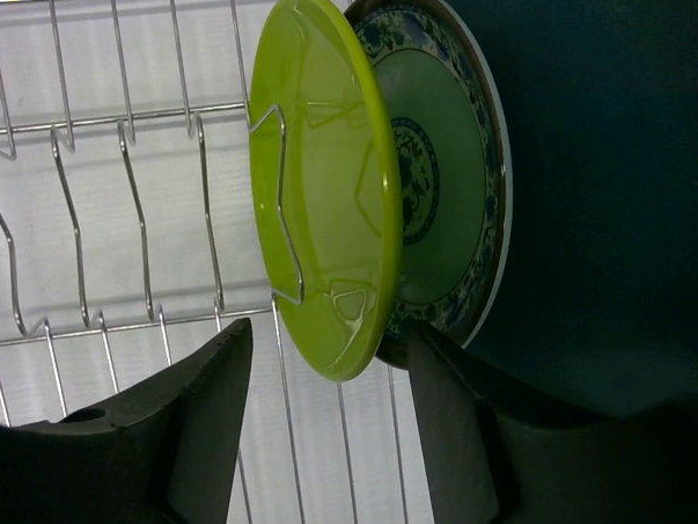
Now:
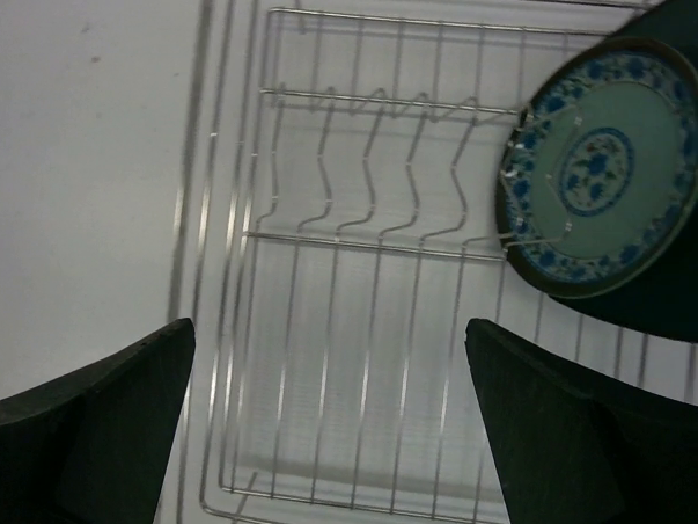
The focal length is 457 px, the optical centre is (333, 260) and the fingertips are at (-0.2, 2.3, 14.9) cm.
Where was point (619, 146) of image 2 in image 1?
[420, 146]
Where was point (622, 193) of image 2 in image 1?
[432, 215]
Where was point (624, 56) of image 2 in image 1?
[395, 12]
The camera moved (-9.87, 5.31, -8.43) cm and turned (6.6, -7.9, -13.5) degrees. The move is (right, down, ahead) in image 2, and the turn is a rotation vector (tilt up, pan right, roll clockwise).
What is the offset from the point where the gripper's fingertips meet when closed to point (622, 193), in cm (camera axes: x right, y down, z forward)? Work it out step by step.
In image 1: (432, 215)
Lens distortion: small
Corrected for the turn = (432, 215) rotated by (-6.6, 7.9, 13.5) degrees = (502, 300)
Shift in x = 502 - 622 = -120 px
Pixels from centre = 502 - 333 = 169 px
Depth = (focal length * move right - pixels from centre * move ahead) / shift = (457 * (-9.87) - 169 * (-8.43)) / (-120) = (-4510.59 - (-1424.67)) / (-120) = -3085.92 / (-120) = 25.7 cm
Right of the camera ≈ 16.4 cm
Down from the camera ≈ -3.9 cm
Offset = (right, down, depth) - fingertips = (16.4, -3.9, 25.7) - (-0.2, 2.3, 14.9) = (16.6, -6.2, 10.8) cm
If I closed now, would that point be between the fingertips? no
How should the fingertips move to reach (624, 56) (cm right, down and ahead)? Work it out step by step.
In image 1: (395, 12)
Lens distortion: small
Corrected for the turn = (395, 12) rotated by (-6.6, 7.9, 13.5) degrees = (505, 96)
Shift in x = 505 - 624 = -119 px
Pixels from centre = 505 - 333 = 172 px
Depth = (focal length * move right - pixels from centre * move ahead) / shift = (457 * (-9.87) - 172 * (-8.43)) / (-119) = (-4510.59 - (-1449.96)) / (-119) = -3060.63 / (-119) = 25.7 cm
Right of the camera ≈ 16.6 cm
Down from the camera ≈ -11.7 cm
Offset = (right, down, depth) - fingertips = (16.6, -11.7, 25.7) - (-0.2, 2.3, 14.9) = (16.8, -14.0, 10.8) cm
If I closed now, would that point be between the fingertips? no
